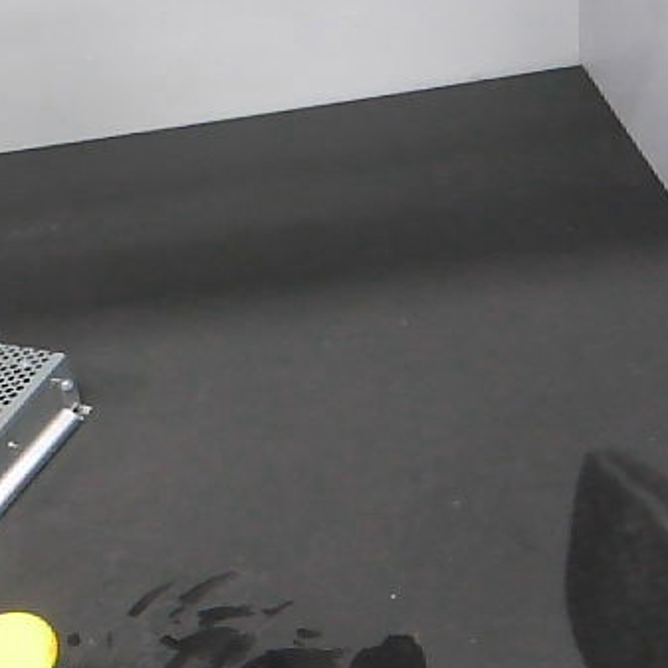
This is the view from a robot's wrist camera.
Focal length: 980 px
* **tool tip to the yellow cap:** 25.8 centimetres
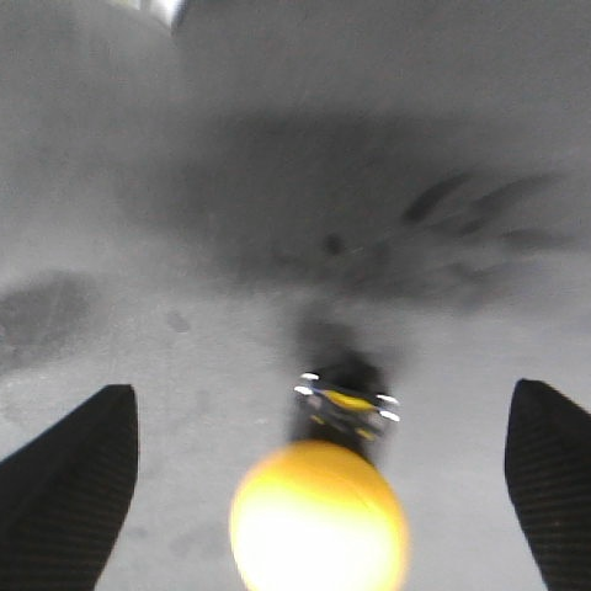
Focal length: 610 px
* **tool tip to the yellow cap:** 3.2 centimetres
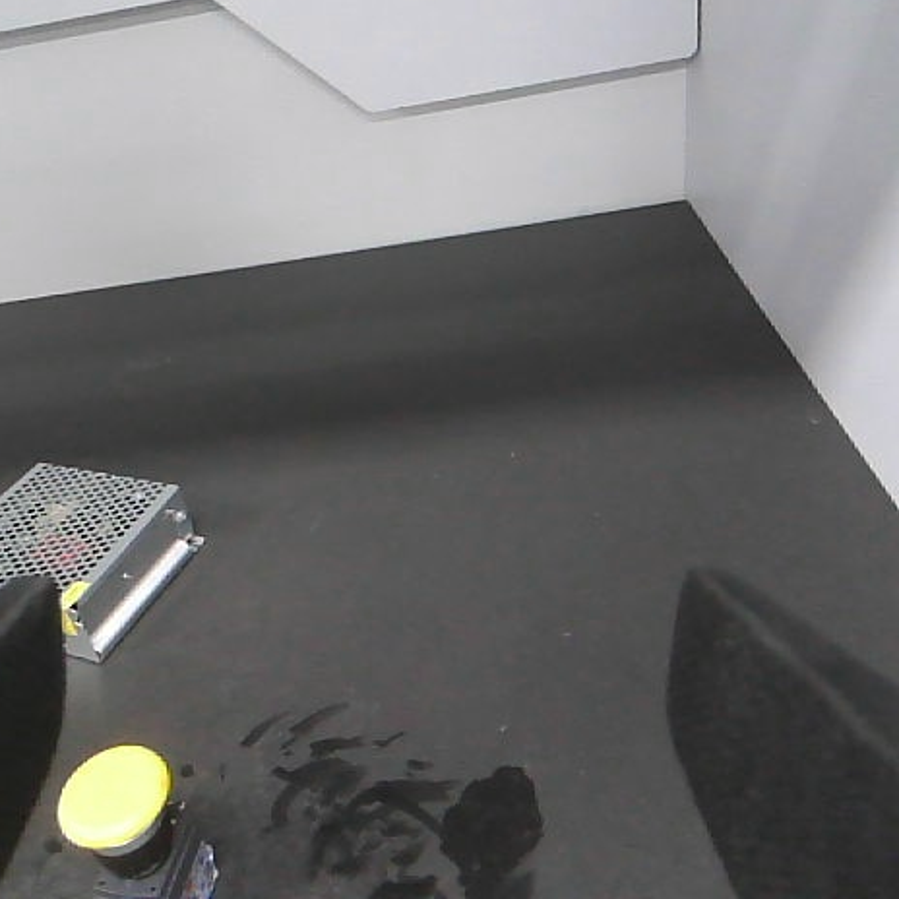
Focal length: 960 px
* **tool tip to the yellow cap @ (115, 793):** 25.7 centimetres
